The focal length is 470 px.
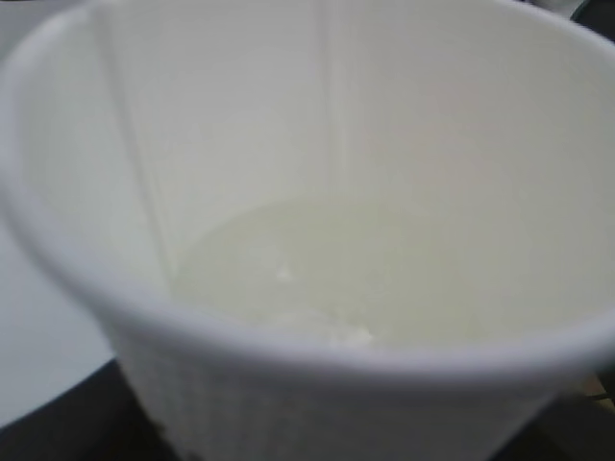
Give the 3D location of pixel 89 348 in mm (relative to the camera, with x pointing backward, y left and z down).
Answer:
(-278, 127, 78)

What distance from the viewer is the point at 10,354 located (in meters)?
0.27

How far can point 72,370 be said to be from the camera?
0.27 meters

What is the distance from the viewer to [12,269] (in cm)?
32.8

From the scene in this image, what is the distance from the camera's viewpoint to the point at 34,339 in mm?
281

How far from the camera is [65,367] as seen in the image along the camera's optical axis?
26.7cm

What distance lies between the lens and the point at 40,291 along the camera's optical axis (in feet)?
1.02

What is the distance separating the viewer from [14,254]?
0.34 m

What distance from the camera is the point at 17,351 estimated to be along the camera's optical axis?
0.27 m

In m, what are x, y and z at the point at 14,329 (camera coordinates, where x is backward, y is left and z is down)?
(-0.287, 0.176, 0.069)

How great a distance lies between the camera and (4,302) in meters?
0.30
